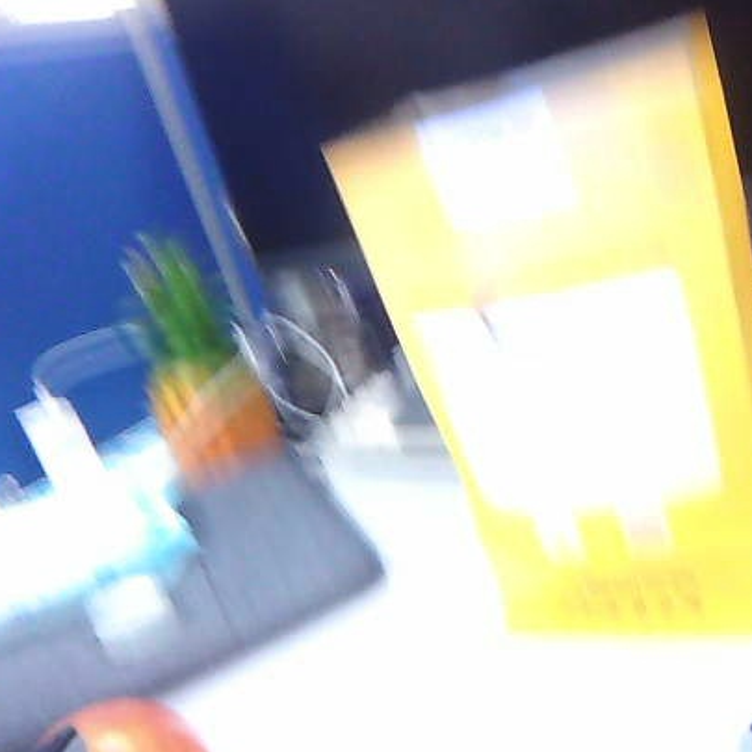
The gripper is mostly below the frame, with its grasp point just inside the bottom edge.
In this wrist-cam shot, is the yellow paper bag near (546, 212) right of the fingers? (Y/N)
Y
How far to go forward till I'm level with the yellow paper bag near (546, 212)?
9.8 inches
